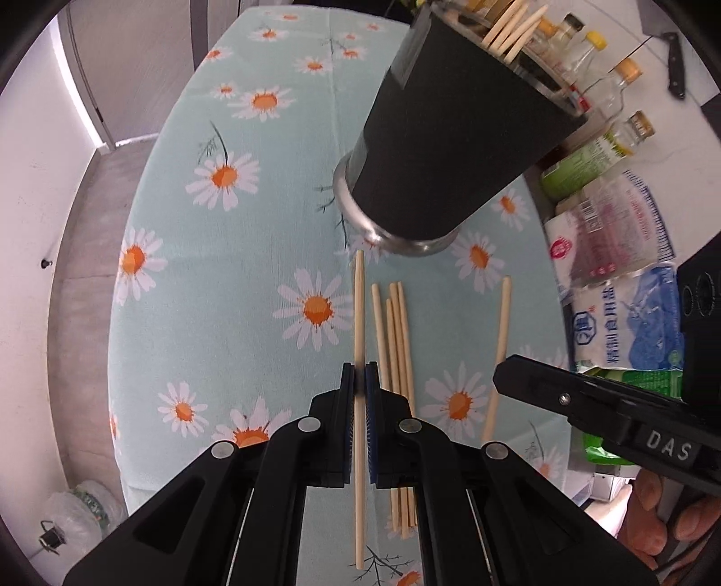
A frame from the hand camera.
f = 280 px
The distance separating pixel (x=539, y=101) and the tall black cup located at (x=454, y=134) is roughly 46 mm.
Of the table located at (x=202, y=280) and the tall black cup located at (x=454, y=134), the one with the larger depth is the table.
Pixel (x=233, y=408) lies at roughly 156 mm from the camera.
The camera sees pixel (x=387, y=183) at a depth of 164 mm.
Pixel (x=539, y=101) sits 74 mm from the camera.
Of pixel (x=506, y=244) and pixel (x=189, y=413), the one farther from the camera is pixel (x=506, y=244).
